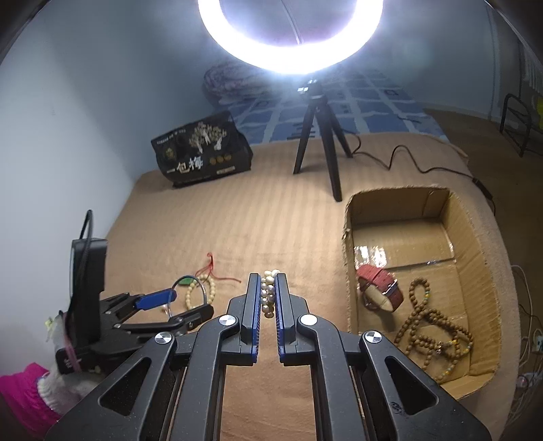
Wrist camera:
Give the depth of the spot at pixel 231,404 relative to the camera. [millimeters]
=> Approximately 186 mm.
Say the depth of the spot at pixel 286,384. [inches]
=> About 7.5 in from the camera.
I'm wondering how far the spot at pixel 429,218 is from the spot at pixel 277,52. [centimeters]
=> ~33.7 cm
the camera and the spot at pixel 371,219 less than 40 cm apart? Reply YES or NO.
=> YES
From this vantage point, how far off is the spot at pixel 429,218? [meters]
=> It's about 0.252 m away.
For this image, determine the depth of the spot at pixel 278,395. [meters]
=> Depth: 0.183 m.
